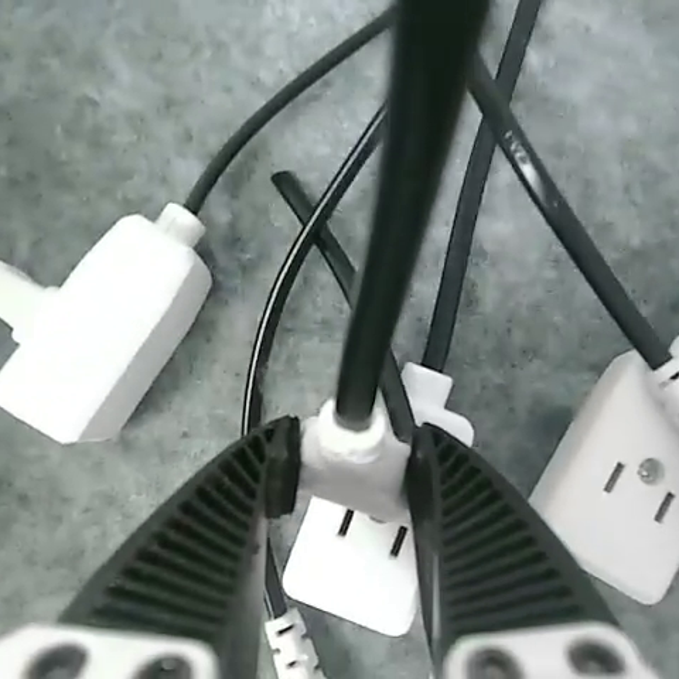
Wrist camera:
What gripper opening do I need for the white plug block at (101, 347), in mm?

29 mm

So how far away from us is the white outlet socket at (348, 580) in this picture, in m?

0.139 m

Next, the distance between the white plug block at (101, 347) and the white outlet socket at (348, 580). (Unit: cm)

7.2 cm

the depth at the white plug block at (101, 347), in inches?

5.2 in

